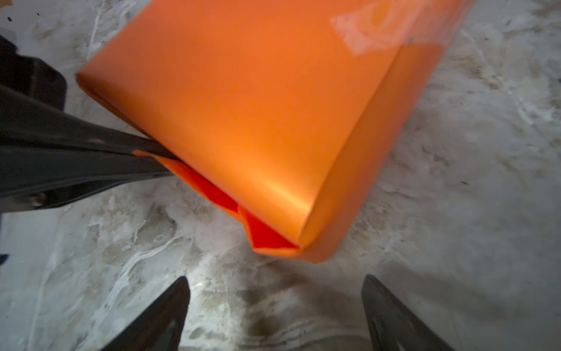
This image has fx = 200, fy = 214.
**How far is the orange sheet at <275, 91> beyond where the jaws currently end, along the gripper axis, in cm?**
The axial distance from the jaws to the orange sheet at <275, 91> is 1.2 cm.

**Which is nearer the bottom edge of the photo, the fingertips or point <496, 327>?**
Point <496, 327> is closer to the bottom edge than the fingertips.

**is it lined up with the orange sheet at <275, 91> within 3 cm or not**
No

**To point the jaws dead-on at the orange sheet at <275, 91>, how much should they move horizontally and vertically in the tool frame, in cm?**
In gripper coordinates, pointing the fingers straight at the orange sheet at <275, 91> calls for a shift of 0.1 cm to the left and 8.1 cm up.

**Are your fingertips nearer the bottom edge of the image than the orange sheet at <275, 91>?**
Yes.

